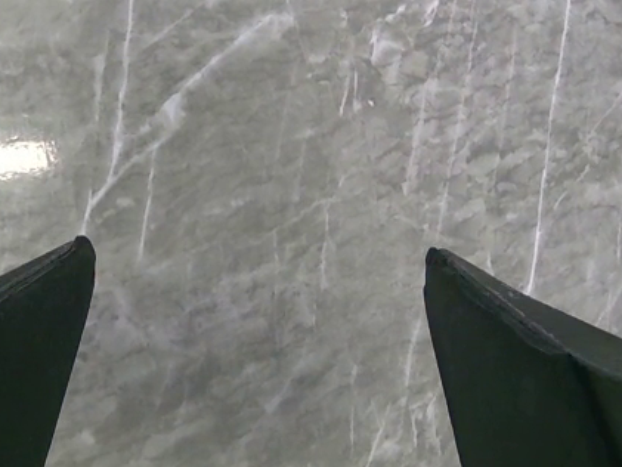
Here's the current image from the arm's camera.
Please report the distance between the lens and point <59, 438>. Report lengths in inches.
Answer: 11.2 inches
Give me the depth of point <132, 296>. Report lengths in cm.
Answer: 29.6 centimetres
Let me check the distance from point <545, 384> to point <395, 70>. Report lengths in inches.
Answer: 11.8 inches
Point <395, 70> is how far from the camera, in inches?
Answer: 14.1 inches
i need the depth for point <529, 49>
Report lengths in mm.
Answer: 399 millimetres
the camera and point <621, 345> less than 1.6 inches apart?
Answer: No
